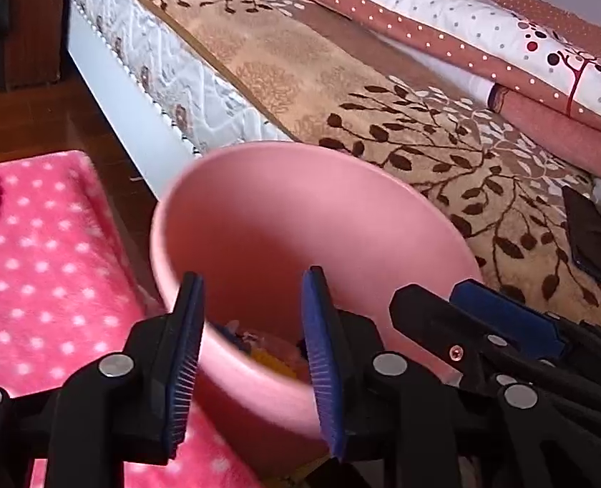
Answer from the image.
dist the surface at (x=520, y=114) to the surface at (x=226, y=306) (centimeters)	45.5
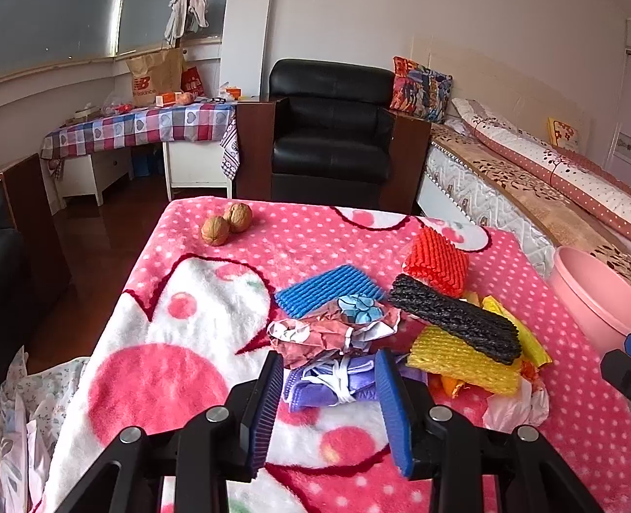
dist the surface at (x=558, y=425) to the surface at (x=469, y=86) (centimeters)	210.2
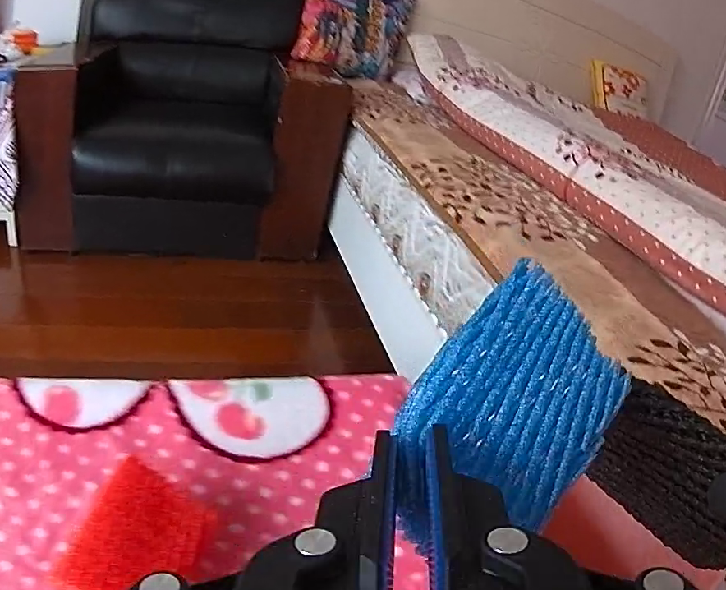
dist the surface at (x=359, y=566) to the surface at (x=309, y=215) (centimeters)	138.0
